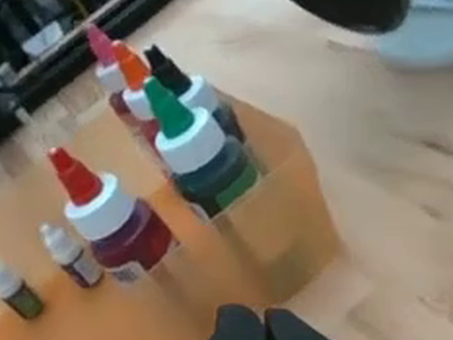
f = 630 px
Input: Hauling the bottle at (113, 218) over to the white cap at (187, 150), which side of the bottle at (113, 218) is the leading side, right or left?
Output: right
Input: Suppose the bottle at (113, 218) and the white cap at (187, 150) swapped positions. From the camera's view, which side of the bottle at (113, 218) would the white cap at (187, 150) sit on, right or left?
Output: left
